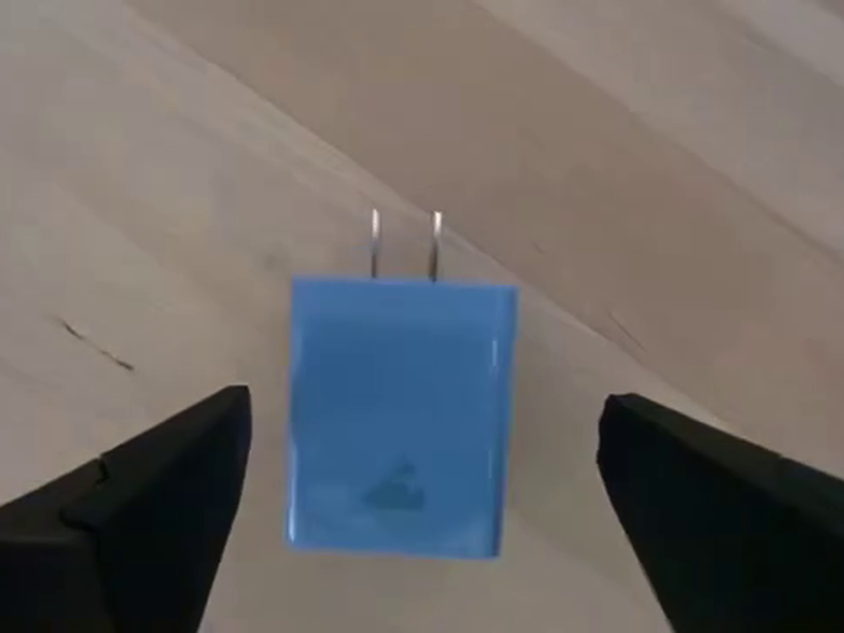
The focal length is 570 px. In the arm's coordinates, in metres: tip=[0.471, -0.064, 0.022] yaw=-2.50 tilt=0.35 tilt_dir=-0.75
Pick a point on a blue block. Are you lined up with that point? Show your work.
Blue block: pixel (401, 341)
Spot straight below the gripper: (428, 405)
Offset right in the picture ≈ -0.005 m
Offset up in the picture ≈ 0.013 m
Picture right, in the arm's axes = (cos(yaw), sin(yaw)) = (cos(-2.50), sin(-2.50)) = (-0.801, -0.598)
Picture up, in the arm's axes = (-sin(yaw), cos(yaw)) = (0.598, -0.801)
Move = offset right · picture right + offset up · picture up = -0.005 · (-0.801, -0.598) + 0.013 · (0.598, -0.801) = (0.012, -0.007) m
Target = tip + move = (0.471, -0.064) + (0.012, -0.007) = (0.483, -0.071) m
Distance to move = √(0.012² + (-0.007)²) = 0.014 m
Lined up (within 0.02 m)? 0.014 < 0.02, so yes
